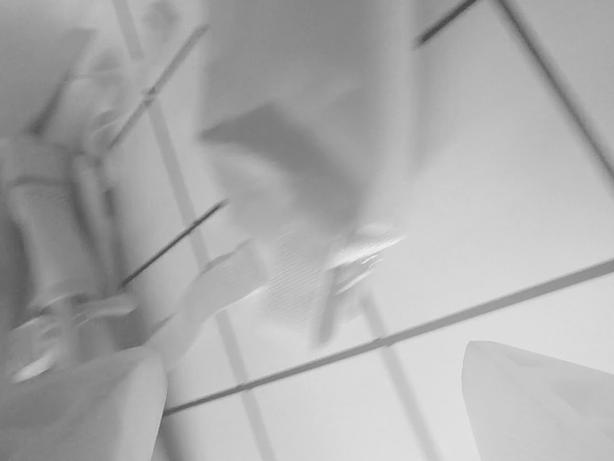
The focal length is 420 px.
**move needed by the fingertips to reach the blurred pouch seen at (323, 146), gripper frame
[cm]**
Right 0.6 cm, then up 2.6 cm, then forward 7.9 cm.

